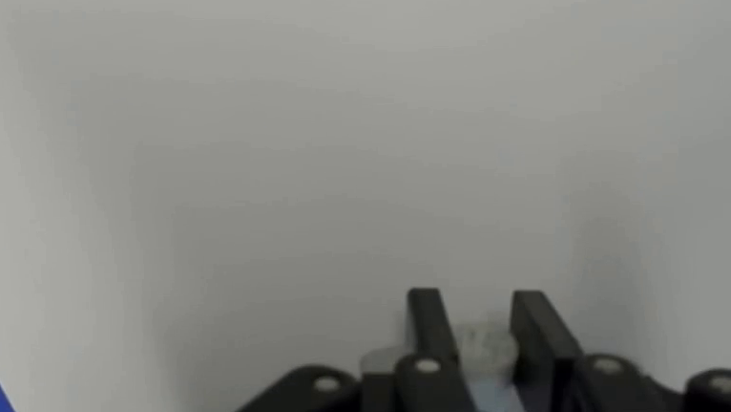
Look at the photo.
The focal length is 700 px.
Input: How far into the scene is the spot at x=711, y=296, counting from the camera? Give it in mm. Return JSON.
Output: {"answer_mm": 185}
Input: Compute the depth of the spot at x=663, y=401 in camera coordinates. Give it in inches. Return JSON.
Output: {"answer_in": 4.8}
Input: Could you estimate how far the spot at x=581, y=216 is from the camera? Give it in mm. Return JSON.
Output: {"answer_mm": 183}
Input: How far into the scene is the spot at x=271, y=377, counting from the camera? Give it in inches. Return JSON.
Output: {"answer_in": 8.1}
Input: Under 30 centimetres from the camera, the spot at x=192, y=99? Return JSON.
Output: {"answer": true}
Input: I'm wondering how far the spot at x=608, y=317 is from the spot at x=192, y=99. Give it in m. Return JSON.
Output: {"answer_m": 0.125}
